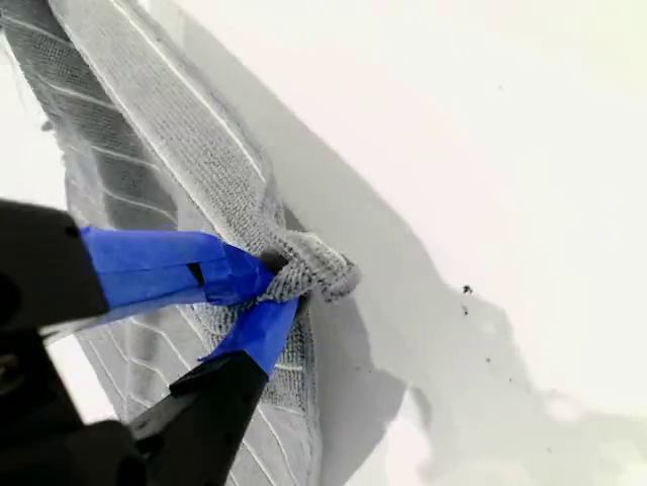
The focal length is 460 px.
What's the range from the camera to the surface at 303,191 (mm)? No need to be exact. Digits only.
222

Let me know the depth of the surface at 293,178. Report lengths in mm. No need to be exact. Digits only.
224

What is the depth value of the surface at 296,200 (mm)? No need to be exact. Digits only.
226

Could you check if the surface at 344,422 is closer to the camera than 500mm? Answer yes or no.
yes

